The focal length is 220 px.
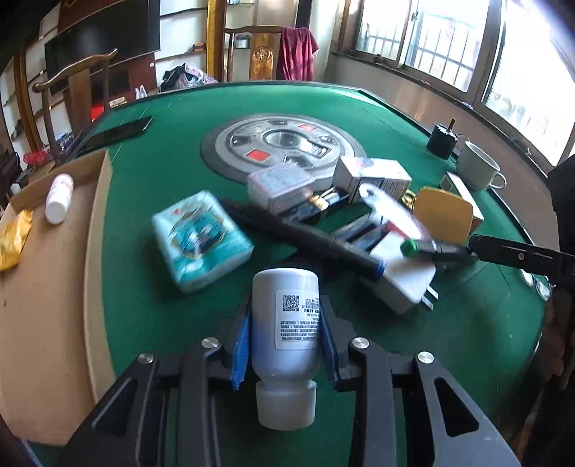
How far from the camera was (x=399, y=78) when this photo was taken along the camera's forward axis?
1.009 metres

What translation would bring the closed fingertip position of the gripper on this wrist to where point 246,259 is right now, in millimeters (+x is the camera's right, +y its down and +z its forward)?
(-28, -22, 27)

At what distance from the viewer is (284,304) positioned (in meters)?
0.091

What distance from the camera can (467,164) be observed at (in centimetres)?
26.7

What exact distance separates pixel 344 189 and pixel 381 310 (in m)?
0.112

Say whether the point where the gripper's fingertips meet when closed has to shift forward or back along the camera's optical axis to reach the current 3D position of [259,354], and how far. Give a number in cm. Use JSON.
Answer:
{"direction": "back", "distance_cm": 4.5}

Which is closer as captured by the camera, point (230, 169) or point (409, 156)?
point (230, 169)

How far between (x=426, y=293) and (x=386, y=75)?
5.401 ft

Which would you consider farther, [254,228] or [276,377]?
[254,228]

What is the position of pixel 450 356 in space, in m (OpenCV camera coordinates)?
(0.128, 0.088, 0.119)

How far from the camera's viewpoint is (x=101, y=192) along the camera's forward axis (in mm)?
160

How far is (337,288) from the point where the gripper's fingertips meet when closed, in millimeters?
42

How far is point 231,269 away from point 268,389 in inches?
3.30

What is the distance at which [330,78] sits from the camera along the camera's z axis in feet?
5.224

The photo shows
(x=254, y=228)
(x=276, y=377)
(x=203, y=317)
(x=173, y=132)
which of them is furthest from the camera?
(x=173, y=132)

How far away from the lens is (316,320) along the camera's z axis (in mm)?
94

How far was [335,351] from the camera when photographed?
0.074 m

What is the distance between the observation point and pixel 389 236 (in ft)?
0.509

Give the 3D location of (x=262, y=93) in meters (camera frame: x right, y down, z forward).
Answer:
(-0.055, -0.358, 0.441)

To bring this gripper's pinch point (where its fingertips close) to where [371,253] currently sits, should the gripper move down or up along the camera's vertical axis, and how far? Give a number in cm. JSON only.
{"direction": "up", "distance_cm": 2.8}

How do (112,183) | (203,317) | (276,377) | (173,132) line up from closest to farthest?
1. (276,377)
2. (203,317)
3. (112,183)
4. (173,132)

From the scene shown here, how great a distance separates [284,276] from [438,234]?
0.162 metres

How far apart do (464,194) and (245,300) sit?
0.944 ft

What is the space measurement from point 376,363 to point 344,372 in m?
0.012

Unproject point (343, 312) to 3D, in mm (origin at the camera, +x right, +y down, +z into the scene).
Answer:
(39, 46, 139)

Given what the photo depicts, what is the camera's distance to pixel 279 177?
0.168m

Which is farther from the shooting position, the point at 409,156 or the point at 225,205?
the point at 409,156
